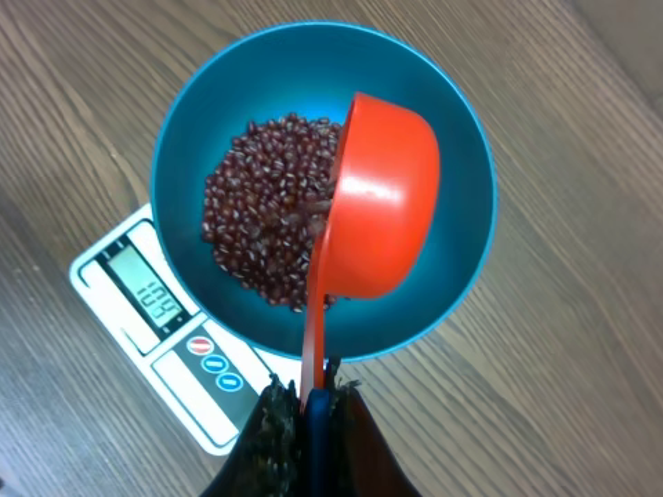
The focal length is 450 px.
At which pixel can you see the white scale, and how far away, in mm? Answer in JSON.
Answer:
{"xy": [183, 380], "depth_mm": 273}

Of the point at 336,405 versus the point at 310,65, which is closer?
the point at 336,405

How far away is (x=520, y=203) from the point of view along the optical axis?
13.52 inches

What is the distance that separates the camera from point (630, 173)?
0.363 meters

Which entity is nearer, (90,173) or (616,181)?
(90,173)

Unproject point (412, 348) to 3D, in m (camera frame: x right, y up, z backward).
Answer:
(0.057, -0.070, -0.315)

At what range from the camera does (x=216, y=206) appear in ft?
0.832

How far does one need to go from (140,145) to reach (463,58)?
25.2cm

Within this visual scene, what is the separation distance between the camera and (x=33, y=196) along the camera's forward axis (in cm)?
28.7

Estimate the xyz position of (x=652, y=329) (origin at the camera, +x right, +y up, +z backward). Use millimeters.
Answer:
(249, -63, -349)

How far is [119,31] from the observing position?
1.016ft

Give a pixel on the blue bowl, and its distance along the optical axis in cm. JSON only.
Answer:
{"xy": [453, 152], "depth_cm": 24.6}

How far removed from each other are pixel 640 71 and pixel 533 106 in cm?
10.0

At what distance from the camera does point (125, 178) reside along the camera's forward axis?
0.298 meters

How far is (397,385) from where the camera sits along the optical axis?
0.311m

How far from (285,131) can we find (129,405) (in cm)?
19.8

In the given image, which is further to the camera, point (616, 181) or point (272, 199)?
point (616, 181)

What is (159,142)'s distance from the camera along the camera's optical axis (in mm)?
203

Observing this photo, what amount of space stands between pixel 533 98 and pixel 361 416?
1.159 feet

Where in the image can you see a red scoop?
[384, 193]
